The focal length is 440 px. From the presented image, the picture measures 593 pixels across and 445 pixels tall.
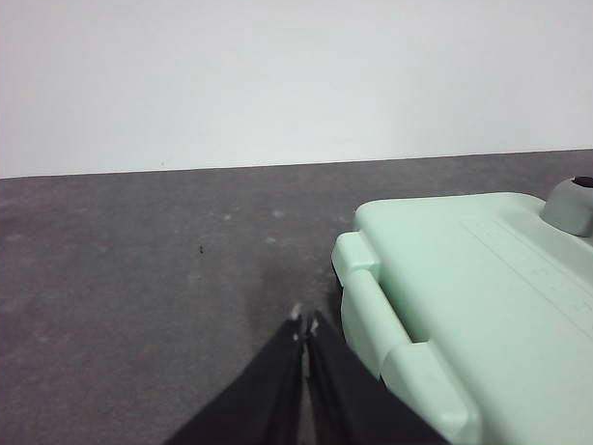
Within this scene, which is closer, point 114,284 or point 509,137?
point 114,284

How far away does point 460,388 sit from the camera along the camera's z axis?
0.622 ft

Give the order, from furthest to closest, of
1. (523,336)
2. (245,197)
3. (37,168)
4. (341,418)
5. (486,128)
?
1. (486,128)
2. (37,168)
3. (245,197)
4. (523,336)
5. (341,418)

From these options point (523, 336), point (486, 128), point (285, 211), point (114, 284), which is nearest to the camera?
point (523, 336)

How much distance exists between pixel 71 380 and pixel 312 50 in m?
0.55

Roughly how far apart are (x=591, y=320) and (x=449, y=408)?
3.80 inches

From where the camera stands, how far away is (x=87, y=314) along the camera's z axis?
1.216 ft

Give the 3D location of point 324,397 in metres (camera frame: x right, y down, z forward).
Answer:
(0.006, 0.036, 0.090)

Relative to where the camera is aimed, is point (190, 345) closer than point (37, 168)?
Yes

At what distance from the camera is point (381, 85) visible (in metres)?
0.71

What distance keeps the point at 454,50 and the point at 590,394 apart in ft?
2.12

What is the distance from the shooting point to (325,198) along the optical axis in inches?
23.56

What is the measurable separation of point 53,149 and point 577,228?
0.68 m

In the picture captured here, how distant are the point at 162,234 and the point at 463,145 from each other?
1.800 ft

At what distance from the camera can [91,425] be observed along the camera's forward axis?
274mm

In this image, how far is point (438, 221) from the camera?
32.6 centimetres

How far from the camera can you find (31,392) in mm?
297

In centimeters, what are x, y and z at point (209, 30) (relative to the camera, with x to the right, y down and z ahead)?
(-12.5, -27.7, 63.5)

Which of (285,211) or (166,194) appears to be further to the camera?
(166,194)

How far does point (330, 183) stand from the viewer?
2.131ft

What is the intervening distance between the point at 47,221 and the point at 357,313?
43.2cm

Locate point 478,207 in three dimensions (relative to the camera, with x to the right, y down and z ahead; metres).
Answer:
(0.146, -0.012, 0.350)

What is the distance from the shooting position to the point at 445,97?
73.6cm
